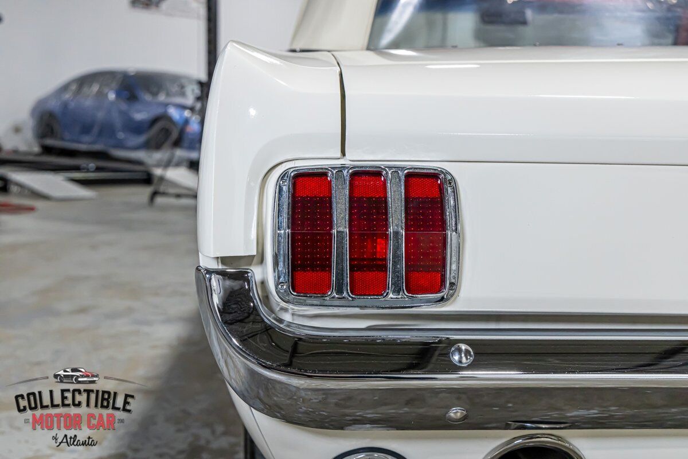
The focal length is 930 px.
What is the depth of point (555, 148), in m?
0.887
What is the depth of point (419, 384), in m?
0.861
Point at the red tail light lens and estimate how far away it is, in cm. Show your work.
Location: (368, 234)
Opposite edges: (368, 172), (368, 294)
Size in pixels = 294 - 172 = 122 px
Real size ≈ 11.9 cm
Depth = focal length · real size / size in pixels = 930 · 11.9 / 122 = 90.7 cm
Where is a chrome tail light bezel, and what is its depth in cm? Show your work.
Location: (341, 239)
Opposite edges: (274, 239), (460, 238)
Size in pixels = √((460 - 274)² + (239 - 238)²) = 186 px
Real size ≈ 18.1 cm
Depth = focal length · real size / size in pixels = 930 · 18.1 / 186 = 90.5 cm
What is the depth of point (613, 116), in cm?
88.0
